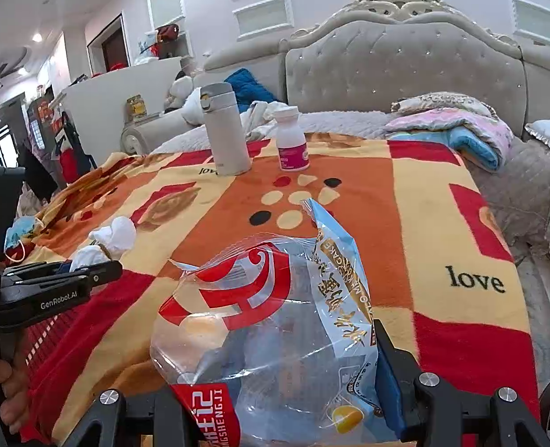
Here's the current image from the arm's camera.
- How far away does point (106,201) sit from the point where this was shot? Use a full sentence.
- The distance from the camera to point (106,201) comes out to 21.4 inches.
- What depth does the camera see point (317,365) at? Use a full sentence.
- The depth of point (317,365) is 3.1 inches.
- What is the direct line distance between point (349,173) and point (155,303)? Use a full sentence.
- Between point (349,173) and point (155,303), the distance is 12.6 inches.
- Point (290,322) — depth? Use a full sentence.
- The camera sees point (290,322) at a depth of 3.5 inches.
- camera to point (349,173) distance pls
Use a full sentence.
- The z-distance from the camera to point (349,173) is 16.0 inches.
